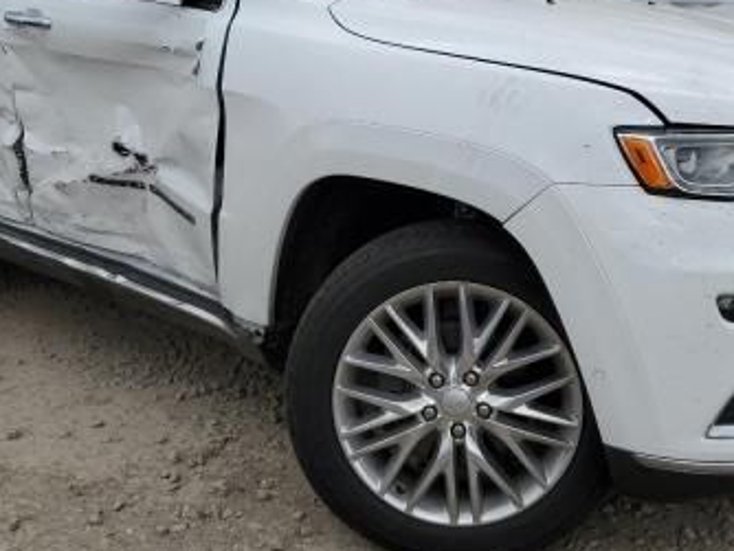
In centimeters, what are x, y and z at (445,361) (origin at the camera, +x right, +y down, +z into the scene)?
(18, 19, 258)

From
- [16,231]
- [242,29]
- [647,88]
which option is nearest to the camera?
[647,88]

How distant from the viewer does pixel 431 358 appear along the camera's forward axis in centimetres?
257

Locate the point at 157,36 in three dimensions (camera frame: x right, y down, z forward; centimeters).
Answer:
(-56, -64, 296)

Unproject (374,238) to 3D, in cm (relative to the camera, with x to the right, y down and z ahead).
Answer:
(2, -10, 285)

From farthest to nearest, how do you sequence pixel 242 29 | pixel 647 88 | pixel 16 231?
pixel 16 231 > pixel 242 29 > pixel 647 88

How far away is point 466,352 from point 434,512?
41 cm

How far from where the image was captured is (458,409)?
259cm

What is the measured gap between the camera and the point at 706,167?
2238 millimetres

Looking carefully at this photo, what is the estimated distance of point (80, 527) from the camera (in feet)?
9.53

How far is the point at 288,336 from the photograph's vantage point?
2.94 metres

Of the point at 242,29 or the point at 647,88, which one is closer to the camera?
the point at 647,88

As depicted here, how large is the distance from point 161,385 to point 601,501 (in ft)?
5.44

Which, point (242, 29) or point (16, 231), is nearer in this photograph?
point (242, 29)

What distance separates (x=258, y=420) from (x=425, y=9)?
1.40 meters

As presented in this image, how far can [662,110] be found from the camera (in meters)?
2.24

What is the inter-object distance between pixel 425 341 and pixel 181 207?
0.83 meters

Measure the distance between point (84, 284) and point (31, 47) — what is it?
729 mm

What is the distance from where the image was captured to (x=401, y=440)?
2642 millimetres

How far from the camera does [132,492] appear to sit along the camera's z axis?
3.07 metres

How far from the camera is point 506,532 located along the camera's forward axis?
2.60m

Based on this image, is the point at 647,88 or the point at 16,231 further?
the point at 16,231

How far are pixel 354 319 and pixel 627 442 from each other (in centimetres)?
66
